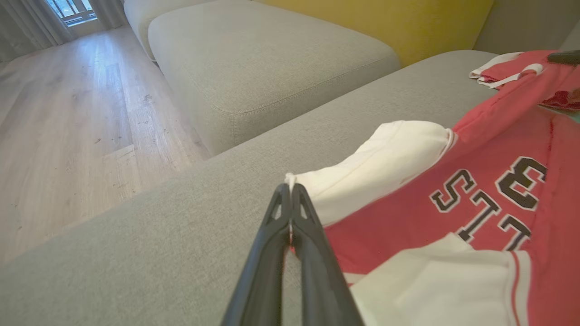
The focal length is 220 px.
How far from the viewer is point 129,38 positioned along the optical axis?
2.064 metres

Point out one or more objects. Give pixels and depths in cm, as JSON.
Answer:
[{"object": "yellow backrest", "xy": [385, 18], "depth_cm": 63.5}]

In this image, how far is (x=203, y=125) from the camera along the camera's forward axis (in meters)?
0.532

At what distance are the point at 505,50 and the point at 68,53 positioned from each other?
10.398 ft

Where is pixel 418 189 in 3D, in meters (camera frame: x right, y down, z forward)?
(0.129, 0.017, 0.221)

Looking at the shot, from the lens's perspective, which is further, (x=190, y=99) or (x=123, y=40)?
(x=123, y=40)

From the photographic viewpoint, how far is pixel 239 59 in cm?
54.9

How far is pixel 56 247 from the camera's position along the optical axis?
0.799ft

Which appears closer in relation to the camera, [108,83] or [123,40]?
[108,83]

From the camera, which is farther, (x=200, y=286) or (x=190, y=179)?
(x=190, y=179)

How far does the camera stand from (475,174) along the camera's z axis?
0.753 feet

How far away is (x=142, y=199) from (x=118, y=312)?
135 mm

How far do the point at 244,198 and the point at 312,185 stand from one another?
0.474 feet

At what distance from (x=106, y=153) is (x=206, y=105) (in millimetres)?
740

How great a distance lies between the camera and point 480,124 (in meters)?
0.206

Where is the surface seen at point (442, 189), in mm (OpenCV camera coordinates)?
(154, 18, 220)

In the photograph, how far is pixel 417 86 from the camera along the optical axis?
1.243 feet

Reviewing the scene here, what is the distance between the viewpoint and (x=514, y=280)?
158 mm
